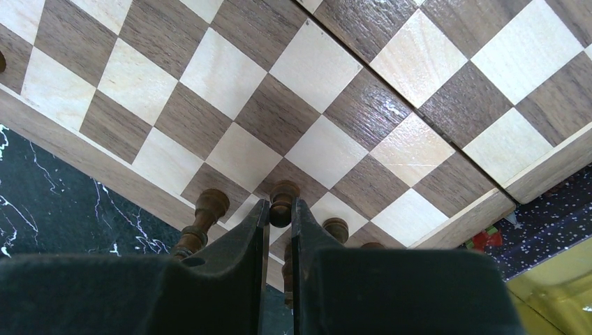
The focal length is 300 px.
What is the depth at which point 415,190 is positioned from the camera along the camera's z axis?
157 millimetres

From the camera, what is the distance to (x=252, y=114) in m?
0.145

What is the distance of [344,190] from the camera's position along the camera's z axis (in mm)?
162

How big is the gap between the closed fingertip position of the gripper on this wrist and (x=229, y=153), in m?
0.038

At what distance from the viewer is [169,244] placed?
230 millimetres

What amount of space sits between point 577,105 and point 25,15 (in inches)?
9.54

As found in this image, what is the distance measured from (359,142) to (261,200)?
0.180ft

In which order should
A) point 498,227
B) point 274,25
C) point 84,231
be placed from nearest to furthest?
point 274,25 < point 498,227 < point 84,231

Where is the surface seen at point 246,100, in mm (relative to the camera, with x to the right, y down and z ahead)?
(-23, -33, 141)

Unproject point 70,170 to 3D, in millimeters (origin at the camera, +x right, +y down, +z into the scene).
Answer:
(-153, 0, 203)

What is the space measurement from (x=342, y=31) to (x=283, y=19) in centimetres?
2.5

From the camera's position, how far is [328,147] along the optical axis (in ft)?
0.491

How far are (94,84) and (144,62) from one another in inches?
1.17

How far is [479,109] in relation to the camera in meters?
0.133

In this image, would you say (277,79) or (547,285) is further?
(547,285)

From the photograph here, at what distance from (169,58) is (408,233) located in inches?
6.00

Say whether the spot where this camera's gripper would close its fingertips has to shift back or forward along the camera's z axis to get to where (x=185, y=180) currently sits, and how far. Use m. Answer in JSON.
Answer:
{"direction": "forward", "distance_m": 0.019}

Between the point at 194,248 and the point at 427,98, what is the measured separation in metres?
0.124

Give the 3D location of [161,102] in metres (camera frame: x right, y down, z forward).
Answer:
(-0.065, -0.033, 0.146)

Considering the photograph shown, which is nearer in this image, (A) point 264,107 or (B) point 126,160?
(A) point 264,107

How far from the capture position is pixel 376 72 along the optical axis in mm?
130

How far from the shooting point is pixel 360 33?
122 mm

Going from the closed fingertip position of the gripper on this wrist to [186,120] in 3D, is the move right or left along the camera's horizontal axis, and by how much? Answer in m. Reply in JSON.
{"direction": "left", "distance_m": 0.046}

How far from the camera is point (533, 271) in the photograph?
20.5cm

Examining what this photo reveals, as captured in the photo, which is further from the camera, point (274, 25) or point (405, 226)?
point (405, 226)

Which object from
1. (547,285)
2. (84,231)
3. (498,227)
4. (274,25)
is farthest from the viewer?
(84,231)

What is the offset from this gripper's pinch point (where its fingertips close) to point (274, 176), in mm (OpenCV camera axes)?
(-4, -15, 12)
